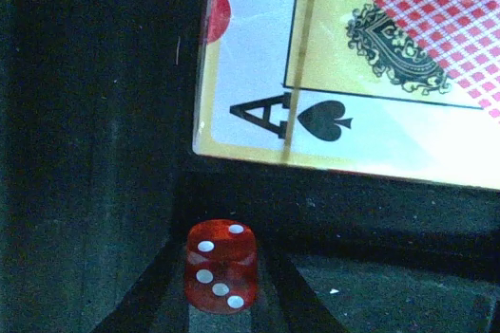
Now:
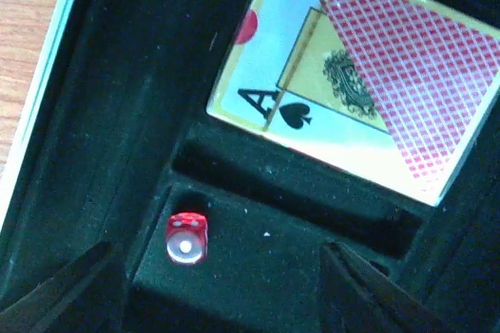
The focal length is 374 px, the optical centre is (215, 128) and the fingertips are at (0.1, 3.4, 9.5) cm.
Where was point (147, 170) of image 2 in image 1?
[146, 246]
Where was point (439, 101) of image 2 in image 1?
out of view
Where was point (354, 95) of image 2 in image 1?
[406, 65]
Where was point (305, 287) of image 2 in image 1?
out of view
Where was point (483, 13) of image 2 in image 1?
out of view
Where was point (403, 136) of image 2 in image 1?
out of view
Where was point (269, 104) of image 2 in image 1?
[281, 116]
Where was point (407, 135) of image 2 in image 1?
out of view
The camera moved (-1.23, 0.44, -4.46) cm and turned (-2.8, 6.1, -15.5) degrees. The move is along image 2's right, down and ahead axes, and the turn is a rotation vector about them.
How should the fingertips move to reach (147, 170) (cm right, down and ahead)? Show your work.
Same point in image 1: (146, 246)
Lens distortion: small
With the camera's turn undone = (146, 246) rotated by (2.8, -6.1, 15.5) degrees = (78, 201)
Parallax in x = 78 − 147 = -69 px
Pixels from centre = 78 − 215 = -137 px
Depth = (focal length × move right − pixels from centre × move ahead) / parallax = (374 × (-1.23) − (-137) × (-4.46)) / (-69) = (-460.02 − 611.02) / (-69) = -1071.04 / (-69) = 15.5 cm
Right of the camera = (x − centre x) × depth / focal length = (147 − 215) × 15.5 / 374 = -2.8 cm
Down from the camera = (y − centre y) × depth / focal length = (170 − 128) × 15.5 / 374 = 1.7 cm
From the fingertips = (right, down, depth) − fingertips = (-2.8, 1.7, 15.5) − (0.1, 3.4, 9.5) = (-2.9, -1.7, 6.0) cm
Between the fingers? no
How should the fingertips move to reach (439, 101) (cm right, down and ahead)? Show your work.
Same point in image 1: out of view, so can't triangulate
Depth by eye ≈ 13.2 cm
Right of the camera = (x − centre x) × depth / focal length = (439 − 215) × 13.2 / 374 = 7.9 cm
Down from the camera = (y − centre y) × depth / focal length = (101 − 128) × 13.2 / 374 = -1.0 cm
From the fingertips = (right, down, depth) − fingertips = (7.9, -1.0, 13.2) − (0.1, 3.4, 9.5) = (7.8, -4.4, 3.7) cm
Between the fingers? no
